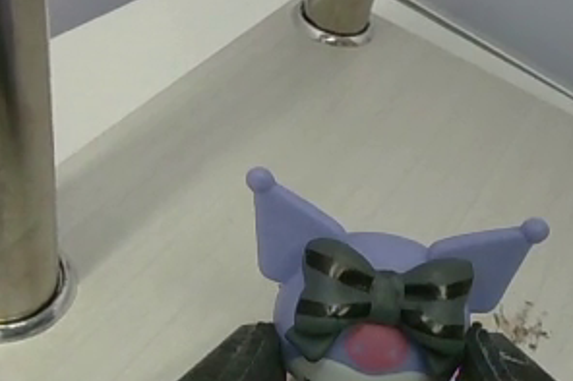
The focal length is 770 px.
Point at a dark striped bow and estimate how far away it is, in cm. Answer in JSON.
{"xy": [424, 298], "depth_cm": 12.8}
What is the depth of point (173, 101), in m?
0.234
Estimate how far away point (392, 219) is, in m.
0.224
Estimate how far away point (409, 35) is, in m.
0.294
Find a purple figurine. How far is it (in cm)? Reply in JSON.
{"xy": [372, 304], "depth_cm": 12.7}
